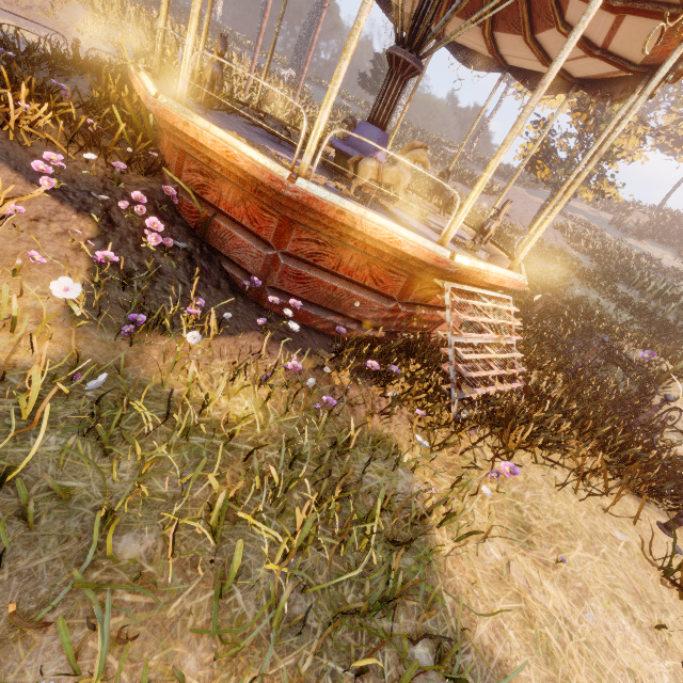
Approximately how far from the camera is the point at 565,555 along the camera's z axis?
10.3 ft

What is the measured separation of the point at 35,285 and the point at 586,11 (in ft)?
18.5

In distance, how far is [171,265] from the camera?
4289 mm

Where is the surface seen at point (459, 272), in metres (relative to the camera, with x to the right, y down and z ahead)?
(1.48, -0.86, 4.29)

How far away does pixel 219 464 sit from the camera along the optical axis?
8.10ft

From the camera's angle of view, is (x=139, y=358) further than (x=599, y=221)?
No

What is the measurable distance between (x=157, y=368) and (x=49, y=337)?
81 cm

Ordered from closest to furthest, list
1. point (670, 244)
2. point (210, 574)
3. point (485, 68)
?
point (210, 574), point (485, 68), point (670, 244)

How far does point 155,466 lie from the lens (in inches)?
86.0

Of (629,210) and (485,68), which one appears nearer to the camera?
(485,68)

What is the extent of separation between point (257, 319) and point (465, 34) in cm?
831

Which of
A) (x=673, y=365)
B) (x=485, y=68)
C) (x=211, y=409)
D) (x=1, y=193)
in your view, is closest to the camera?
(x=211, y=409)

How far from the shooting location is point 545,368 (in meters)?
7.76

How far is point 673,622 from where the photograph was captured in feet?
9.87

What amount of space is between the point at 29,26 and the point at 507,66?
1733 centimetres

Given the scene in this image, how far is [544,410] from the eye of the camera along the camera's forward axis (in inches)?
186

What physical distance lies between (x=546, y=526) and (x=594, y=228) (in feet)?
113

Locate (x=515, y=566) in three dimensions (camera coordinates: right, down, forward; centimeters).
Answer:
(146, 188, 286)

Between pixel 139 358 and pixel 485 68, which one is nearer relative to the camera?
pixel 139 358

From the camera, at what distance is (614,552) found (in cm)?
342

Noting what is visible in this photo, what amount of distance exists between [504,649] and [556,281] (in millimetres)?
14679

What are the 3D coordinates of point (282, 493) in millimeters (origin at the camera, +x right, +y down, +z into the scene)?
(-430, 1103, 2477)

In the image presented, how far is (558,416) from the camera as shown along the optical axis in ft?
14.8
